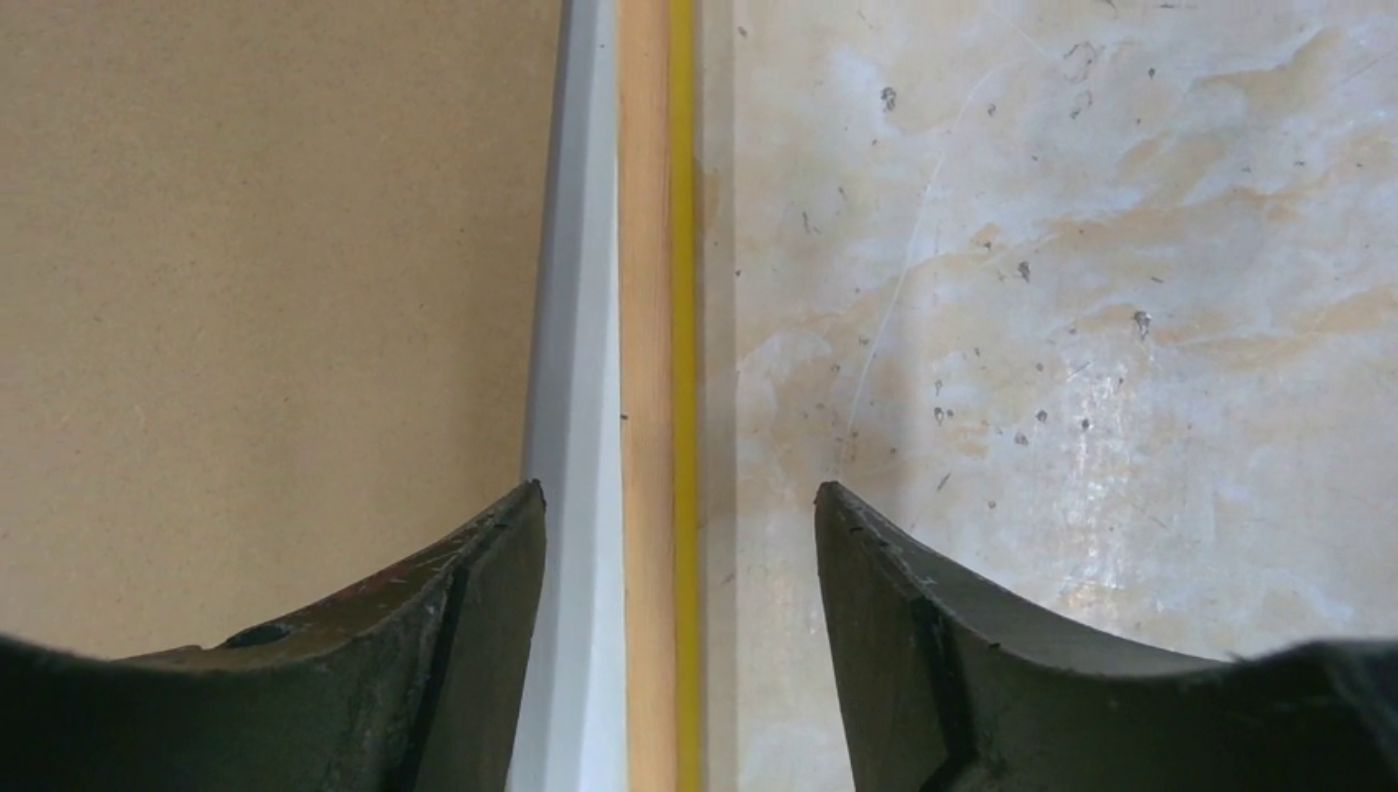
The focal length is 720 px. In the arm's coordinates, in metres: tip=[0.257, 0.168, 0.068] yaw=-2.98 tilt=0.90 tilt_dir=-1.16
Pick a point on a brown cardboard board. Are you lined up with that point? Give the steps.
Brown cardboard board: at (274, 160)
Going straight down, the gripper lands at: (742, 472)
Offset right in the picture ≈ -0.168 m
Offset up in the picture ≈ 0.102 m
Picture right, in the arm's axes = (cos(yaw), sin(yaw)) = (cos(-2.98), sin(-2.98)) = (-0.987, -0.161)
Picture up, in the arm's axes = (-sin(yaw), cos(yaw)) = (0.161, -0.987)
Move = offset right × picture right + offset up × picture up = -0.168 × (-0.987, -0.161) + 0.102 × (0.161, -0.987) = (0.182, -0.074) m
Goal = tip + move = (0.257, 0.168) + (0.182, -0.074) = (0.439, 0.094) m
Distance to move = √(0.182² + (-0.074)²) = 0.196 m
Lined up (within 0.02 m)? 0.196 ≥ 0.02, so no
